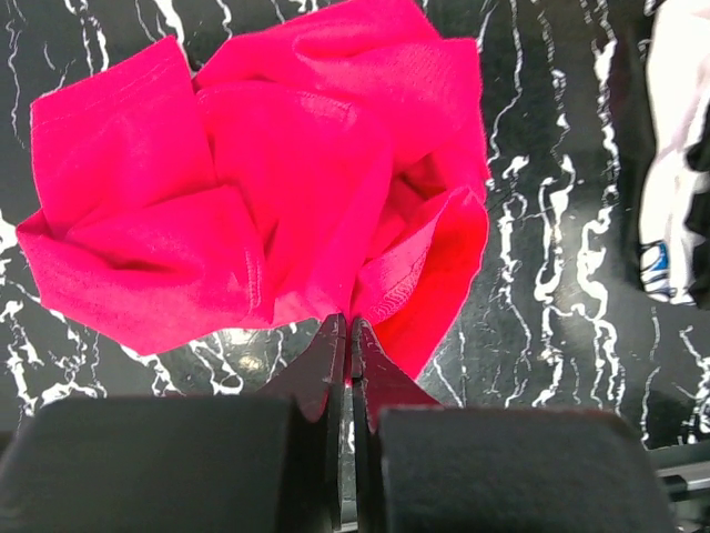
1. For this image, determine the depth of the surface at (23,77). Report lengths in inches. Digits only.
11.9
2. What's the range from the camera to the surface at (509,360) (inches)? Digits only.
15.0
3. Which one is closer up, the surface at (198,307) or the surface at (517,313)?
surface at (198,307)
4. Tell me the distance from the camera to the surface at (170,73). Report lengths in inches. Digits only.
11.5
